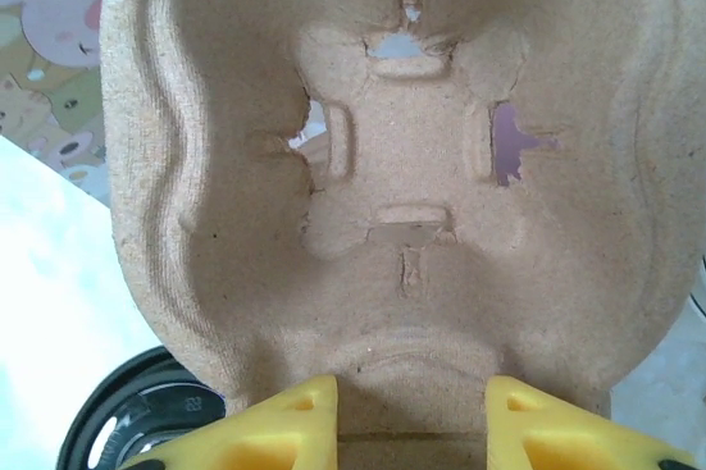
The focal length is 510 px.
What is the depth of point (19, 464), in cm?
26.7
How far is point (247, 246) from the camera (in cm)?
9.7
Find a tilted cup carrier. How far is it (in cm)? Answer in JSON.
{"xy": [410, 95], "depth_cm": 10.8}
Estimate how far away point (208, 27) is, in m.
0.087
